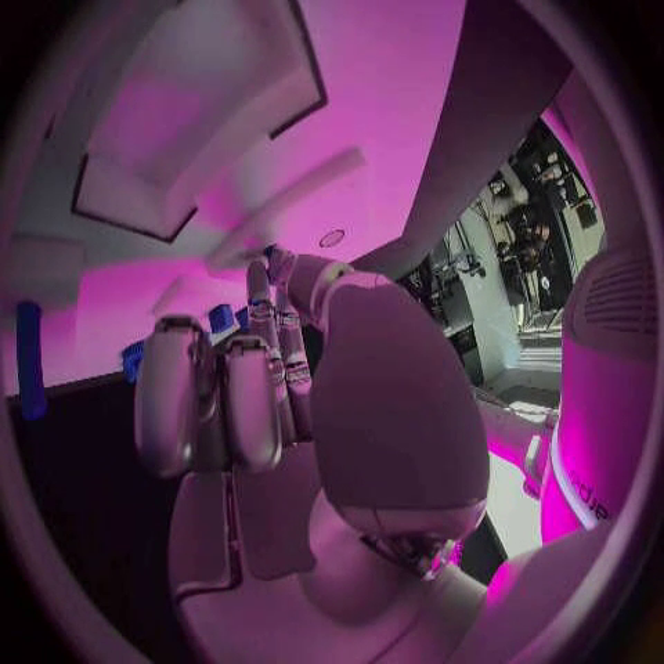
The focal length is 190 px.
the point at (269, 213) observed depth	91 millimeters.
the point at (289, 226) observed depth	108 millimeters.
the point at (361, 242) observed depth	194 millimeters.
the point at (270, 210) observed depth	90 millimeters.
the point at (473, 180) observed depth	143 millimeters.
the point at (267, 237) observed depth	107 millimeters.
